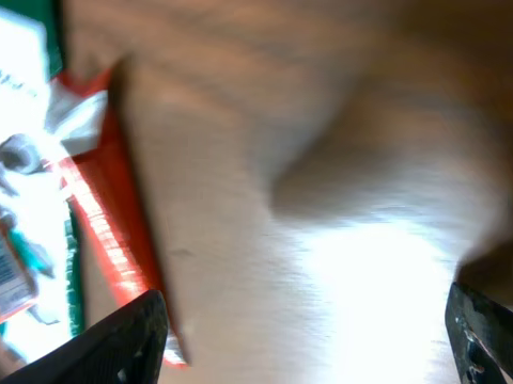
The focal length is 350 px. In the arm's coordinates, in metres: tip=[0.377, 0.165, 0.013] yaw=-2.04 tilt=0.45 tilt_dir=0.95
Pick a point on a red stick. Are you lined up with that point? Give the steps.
Red stick: at (110, 213)
Going straight down, the gripper lands at: (331, 270)
Gap right in the picture ~ -0.087 m
Gap up in the picture ~ 0.010 m
Picture right, in the arm's axes = (cos(yaw), sin(yaw)) = (cos(-2.04), sin(-2.04)) = (-0.452, -0.892)
Picture up, in the arm's axes = (-sin(yaw), cos(yaw)) = (0.892, -0.452)
Move = gap right * picture right + gap up * picture up = -0.087 * (-0.452, -0.892) + 0.010 * (0.892, -0.452) = (0.048, 0.073) m
New position = tip + move = (0.377, 0.165) + (0.048, 0.073) = (0.425, 0.238) m
Distance to move = sqrt(0.048**2 + 0.073**2) = 0.087 m
Lined up (within 0.02 m)? 0.087 >= 0.02, so no
